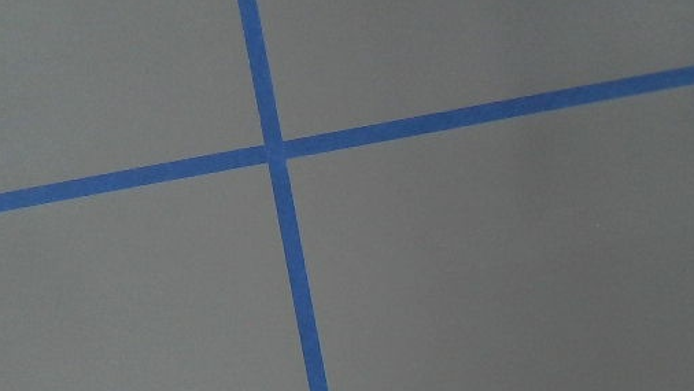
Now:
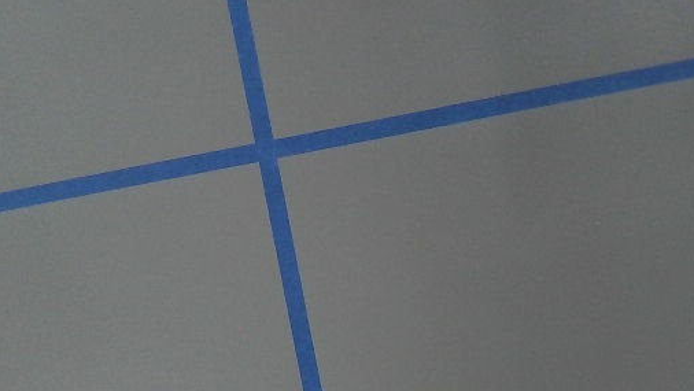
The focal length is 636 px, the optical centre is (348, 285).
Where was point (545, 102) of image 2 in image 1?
[547, 107]
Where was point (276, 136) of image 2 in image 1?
[285, 138]
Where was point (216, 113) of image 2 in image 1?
[226, 114]
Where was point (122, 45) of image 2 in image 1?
[136, 48]
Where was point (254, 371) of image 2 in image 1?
[261, 367]
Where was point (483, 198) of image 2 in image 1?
[486, 200]
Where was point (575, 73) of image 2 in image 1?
[577, 79]
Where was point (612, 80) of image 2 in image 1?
[613, 86]
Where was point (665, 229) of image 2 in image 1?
[664, 232]
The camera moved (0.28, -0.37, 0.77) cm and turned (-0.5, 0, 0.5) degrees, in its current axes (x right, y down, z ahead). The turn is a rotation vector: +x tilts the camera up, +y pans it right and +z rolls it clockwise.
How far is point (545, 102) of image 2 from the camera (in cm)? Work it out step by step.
Same point in image 1: (547, 107)
Lens distortion: small
With the camera's turn undone = (547, 107) rotated by (0.5, 0, -0.5) degrees = (546, 99)
Shift in y = 99 − 102 = -3 px, too small to triangulate
Depth by eye ≈ 33.2 cm
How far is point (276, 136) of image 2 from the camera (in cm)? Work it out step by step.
Same point in image 1: (285, 138)
Lens distortion: small
With the camera's turn undone = (285, 138) rotated by (0.5, 0, -0.5) degrees = (284, 133)
Shift in x = 284 − 276 = 8 px, too small to triangulate
Depth by eye ≈ 33.1 cm
